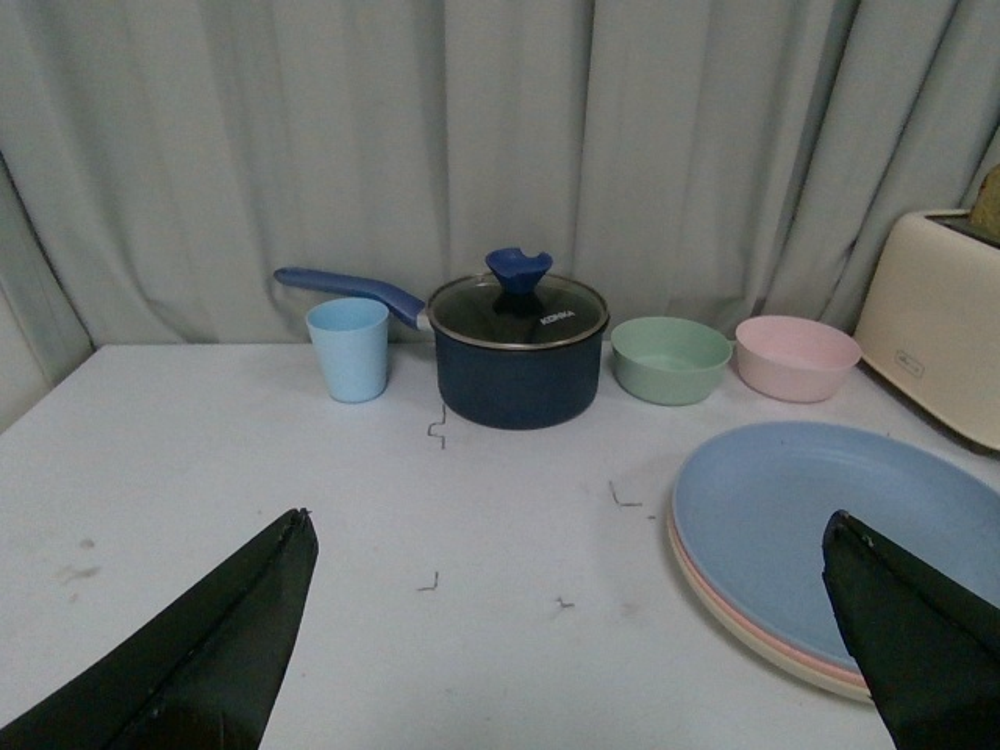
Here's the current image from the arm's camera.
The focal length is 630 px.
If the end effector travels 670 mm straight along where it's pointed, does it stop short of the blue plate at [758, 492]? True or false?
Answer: false
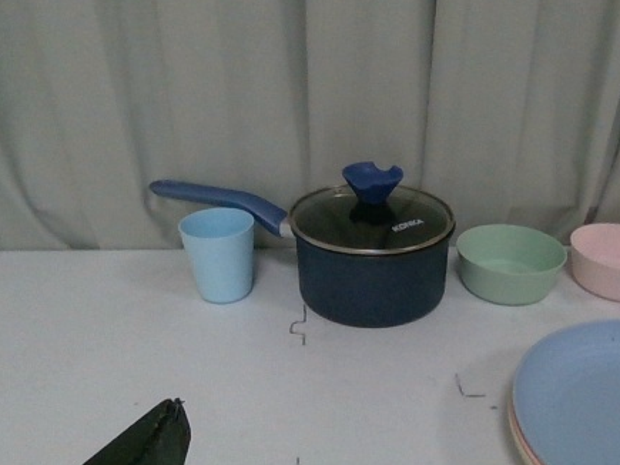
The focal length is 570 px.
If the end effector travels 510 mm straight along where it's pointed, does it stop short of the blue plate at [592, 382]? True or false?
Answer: false
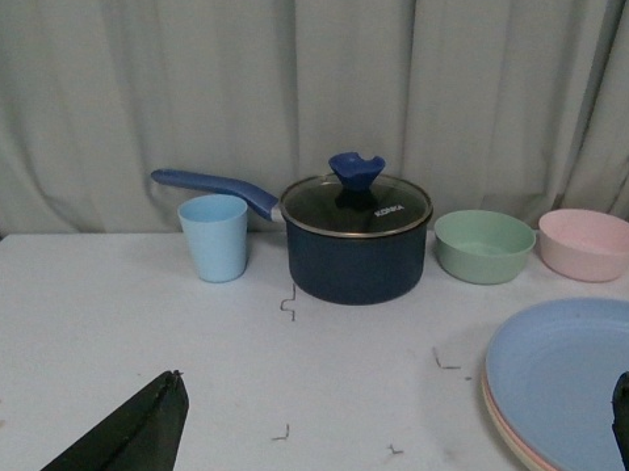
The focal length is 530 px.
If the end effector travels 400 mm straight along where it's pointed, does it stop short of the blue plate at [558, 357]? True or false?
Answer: false
